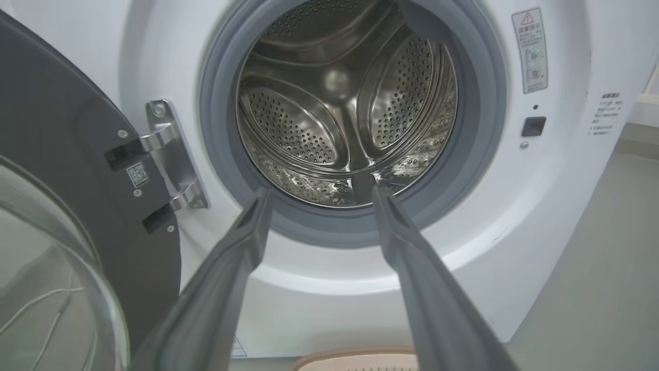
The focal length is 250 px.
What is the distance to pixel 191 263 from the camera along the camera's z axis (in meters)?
0.37

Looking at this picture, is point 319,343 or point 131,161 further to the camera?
point 319,343

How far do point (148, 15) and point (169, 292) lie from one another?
29.2 centimetres

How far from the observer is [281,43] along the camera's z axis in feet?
1.90

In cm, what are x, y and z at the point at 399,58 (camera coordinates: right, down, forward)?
(17.4, -29.5, 61.6)

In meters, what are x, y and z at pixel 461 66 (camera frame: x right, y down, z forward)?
(0.150, -0.128, 0.282)

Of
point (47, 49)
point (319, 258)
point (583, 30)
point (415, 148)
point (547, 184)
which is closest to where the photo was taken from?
point (47, 49)

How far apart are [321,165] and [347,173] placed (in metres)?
0.08

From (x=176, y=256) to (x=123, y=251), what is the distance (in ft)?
0.21

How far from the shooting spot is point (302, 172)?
0.73 m

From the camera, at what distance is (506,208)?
1.121 feet

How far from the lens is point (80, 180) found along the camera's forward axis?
0.664 ft

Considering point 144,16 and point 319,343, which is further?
point 319,343

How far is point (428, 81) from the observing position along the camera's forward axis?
0.65 m

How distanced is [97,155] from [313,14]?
1.666 feet

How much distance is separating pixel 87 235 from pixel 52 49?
0.500 feet

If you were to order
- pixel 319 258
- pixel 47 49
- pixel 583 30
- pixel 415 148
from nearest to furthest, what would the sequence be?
pixel 47 49 < pixel 583 30 < pixel 319 258 < pixel 415 148

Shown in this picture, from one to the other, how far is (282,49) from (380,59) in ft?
0.77

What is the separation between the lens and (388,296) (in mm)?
411

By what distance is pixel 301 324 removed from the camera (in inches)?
17.91

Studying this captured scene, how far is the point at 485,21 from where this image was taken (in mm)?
232

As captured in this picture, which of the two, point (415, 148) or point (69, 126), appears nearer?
point (69, 126)

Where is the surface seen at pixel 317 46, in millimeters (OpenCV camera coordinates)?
(-23, -308, 583)
